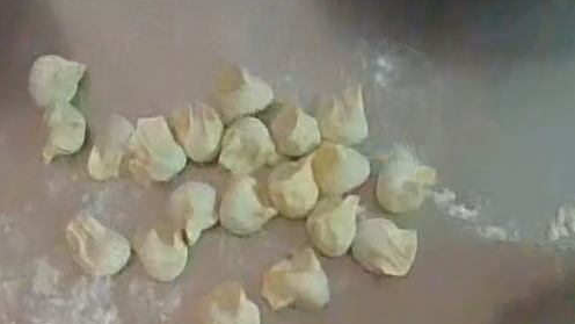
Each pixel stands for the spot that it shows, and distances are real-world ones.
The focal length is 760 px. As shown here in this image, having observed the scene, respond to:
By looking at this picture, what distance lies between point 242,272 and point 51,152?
0.488 feet

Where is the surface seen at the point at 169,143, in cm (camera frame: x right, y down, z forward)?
(-7.6, -1.2, 48.7)

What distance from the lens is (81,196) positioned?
49.5 cm

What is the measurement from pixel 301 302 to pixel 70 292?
0.151 metres

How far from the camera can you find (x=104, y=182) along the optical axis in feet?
1.623

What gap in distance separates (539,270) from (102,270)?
0.275 m

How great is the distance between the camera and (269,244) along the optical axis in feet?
1.601

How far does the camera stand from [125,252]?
0.476m

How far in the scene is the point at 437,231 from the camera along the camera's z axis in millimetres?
499

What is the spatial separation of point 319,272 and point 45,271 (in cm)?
17.8

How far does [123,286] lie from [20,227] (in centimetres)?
8.0

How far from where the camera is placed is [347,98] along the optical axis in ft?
1.657

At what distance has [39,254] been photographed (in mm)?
486

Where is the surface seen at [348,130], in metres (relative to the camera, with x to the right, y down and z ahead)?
(0.039, -0.020, 0.501)

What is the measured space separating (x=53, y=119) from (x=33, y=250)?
3.48 inches

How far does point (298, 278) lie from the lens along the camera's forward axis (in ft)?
1.509

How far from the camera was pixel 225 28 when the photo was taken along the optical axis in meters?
0.918

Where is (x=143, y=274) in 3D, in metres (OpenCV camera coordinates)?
(-0.093, 0.072, 0.482)
